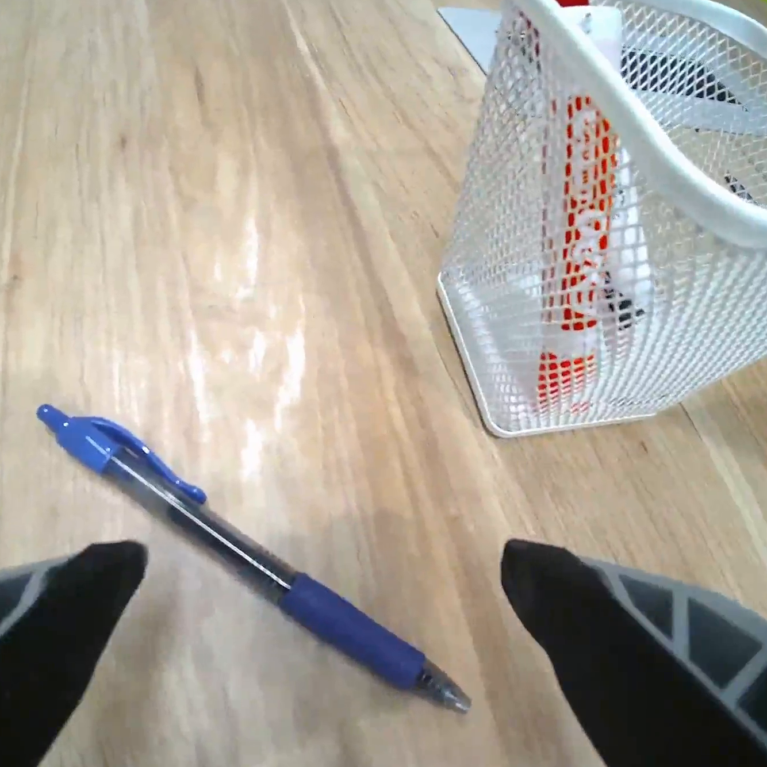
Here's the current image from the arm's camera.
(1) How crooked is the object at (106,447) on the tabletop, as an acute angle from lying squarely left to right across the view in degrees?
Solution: 30°
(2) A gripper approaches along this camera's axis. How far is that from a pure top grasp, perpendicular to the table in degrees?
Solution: 34°
